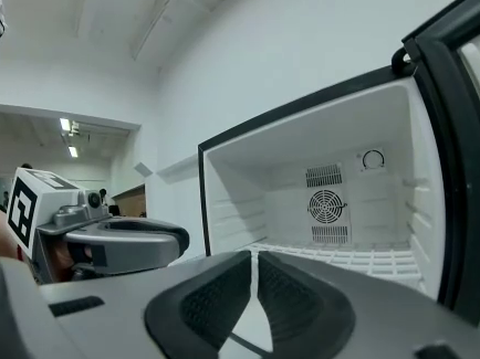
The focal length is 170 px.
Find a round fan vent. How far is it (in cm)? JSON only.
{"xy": [326, 206], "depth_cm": 37.7}
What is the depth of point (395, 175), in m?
0.279
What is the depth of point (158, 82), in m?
2.309
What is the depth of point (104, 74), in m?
1.687
